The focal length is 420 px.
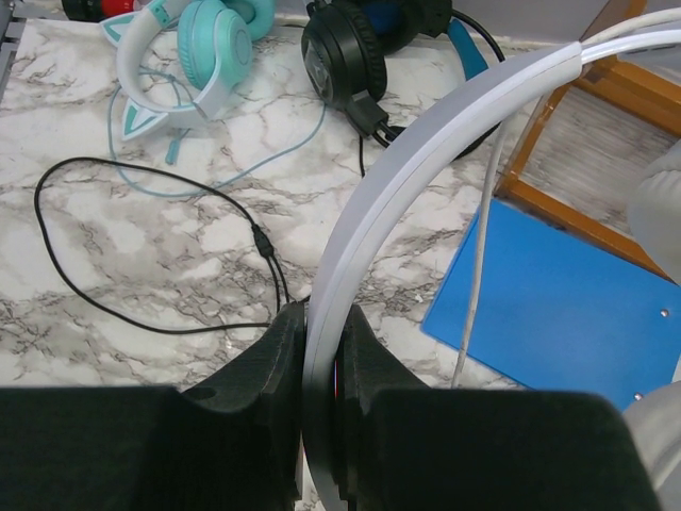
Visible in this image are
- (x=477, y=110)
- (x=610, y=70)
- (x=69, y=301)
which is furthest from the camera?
(x=69, y=301)

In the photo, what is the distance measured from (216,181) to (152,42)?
198 millimetres

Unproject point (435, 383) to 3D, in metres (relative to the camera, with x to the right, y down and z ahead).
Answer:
(0.087, 0.117, 0.396)

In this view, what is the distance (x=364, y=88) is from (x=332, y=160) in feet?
0.268

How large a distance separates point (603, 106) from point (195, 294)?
50.3cm

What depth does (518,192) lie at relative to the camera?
425 millimetres

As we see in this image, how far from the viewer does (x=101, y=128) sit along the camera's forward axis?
450mm

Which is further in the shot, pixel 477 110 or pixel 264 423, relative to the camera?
pixel 477 110

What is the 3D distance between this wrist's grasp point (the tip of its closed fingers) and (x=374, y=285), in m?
0.271

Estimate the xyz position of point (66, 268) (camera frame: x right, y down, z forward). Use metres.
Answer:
(-0.274, 0.008, 0.408)

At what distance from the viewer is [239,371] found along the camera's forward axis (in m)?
0.086

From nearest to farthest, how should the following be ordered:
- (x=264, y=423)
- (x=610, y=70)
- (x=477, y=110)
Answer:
(x=264, y=423)
(x=477, y=110)
(x=610, y=70)

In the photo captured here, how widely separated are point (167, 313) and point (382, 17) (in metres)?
0.378

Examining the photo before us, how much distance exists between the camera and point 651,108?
1.521 ft

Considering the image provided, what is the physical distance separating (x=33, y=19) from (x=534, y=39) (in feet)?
1.965

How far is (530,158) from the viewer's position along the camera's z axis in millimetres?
463

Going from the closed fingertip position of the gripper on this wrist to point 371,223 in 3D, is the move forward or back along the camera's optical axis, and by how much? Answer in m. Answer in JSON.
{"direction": "back", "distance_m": 0.057}

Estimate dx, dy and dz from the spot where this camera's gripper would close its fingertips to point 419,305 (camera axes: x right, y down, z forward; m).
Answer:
(0.082, 0.025, 0.266)

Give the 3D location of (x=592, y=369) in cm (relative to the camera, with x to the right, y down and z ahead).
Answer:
(23.5, 10.3, 39.1)

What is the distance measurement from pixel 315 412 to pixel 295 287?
1.017ft

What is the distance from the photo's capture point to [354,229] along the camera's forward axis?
0.095 metres

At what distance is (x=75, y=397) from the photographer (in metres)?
0.034

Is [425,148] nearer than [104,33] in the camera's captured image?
Yes

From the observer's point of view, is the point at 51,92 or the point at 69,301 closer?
the point at 69,301

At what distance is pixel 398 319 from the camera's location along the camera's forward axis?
16.15 inches

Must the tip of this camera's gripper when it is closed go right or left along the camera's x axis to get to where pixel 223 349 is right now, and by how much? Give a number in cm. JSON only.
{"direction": "left", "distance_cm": 10.7}

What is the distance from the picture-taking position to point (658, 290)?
1.343ft
